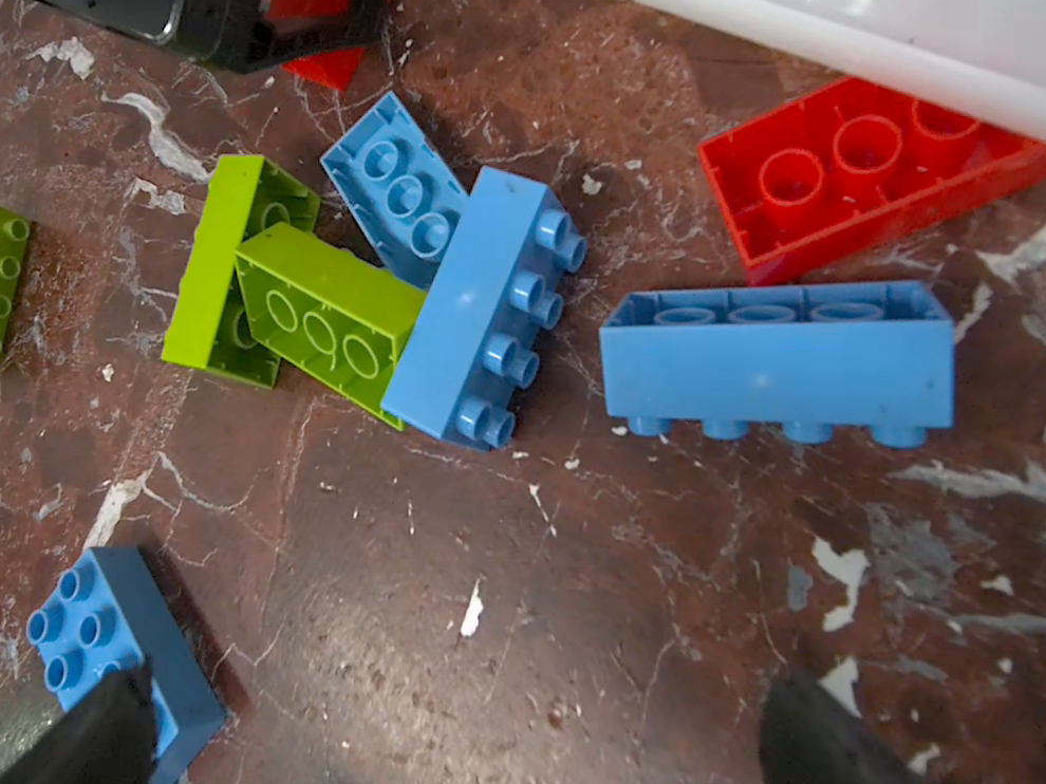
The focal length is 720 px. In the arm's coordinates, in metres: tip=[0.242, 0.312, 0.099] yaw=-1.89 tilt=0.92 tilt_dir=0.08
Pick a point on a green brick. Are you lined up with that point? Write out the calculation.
Green brick: at (329, 308)
Where the gripper would land if lowered vertically: (607, 648)
Error right in the image ≈ -0.064 m
Error up in the image ≈ 0.081 m
Image right, in the arm's axes = (cos(yaw), sin(yaw)) = (cos(-1.89), sin(-1.89)) = (-0.314, -0.949)
Image up, in the arm's axes = (-sin(yaw), cos(yaw)) = (0.949, -0.314)
Move = error right × image right + error up × image up = -0.064 × (-0.314, -0.949) + 0.081 × (0.949, -0.314) = (0.097, 0.035) m
Target = tip + move = (0.242, 0.312) + (0.097, 0.035) = (0.339, 0.347) m
Distance to move = √(0.097² + 0.035²) = 0.103 m
Lined up (within 0.02 m)? 0.103 ≥ 0.02, so no
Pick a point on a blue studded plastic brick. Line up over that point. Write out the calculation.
Blue studded plastic brick: at (469, 360)
Where the gripper would land if lowered vertically: (607, 648)
Error right in the image ≈ -0.020 m
Error up in the image ≈ 0.061 m
Image right, in the arm's axes = (cos(yaw), sin(yaw)) = (cos(-1.89), sin(-1.89)) = (-0.314, -0.949)
Image up, in the arm's axes = (-sin(yaw), cos(yaw)) = (0.949, -0.314)
Move = error right × image right + error up × image up = -0.020 × (-0.314, -0.949) + 0.061 × (0.949, -0.314) = (0.064, 0.000) m
Target = tip + move = (0.242, 0.312) + (0.064, 0.000) = (0.306, 0.312) m
Distance to move = √(0.064² + 0.000²) = 0.064 m
Lined up already (within 0.02 m)? 0.064 ≥ 0.02, so no
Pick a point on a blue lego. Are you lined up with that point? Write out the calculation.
Blue lego: at (399, 189)
Where the gripper would land if lowered vertically: (607, 648)
Error right in the image ≈ -0.052 m
Error up in the image ≈ 0.121 m
Image right, in the arm's axes = (cos(yaw), sin(yaw)) = (cos(-1.89), sin(-1.89)) = (-0.314, -0.949)
Image up, in the arm's axes = (-sin(yaw), cos(yaw)) = (0.949, -0.314)
Move = error right × image right + error up × image up = -0.052 × (-0.314, -0.949) + 0.121 × (0.949, -0.314) = (0.131, 0.011) m
Target = tip + move = (0.242, 0.312) + (0.131, 0.011) = (0.373, 0.323) m
Distance to move = √(0.131² + 0.011²) = 0.131 m
Lined up (within 0.02 m)? 0.131 ≥ 0.02, so no
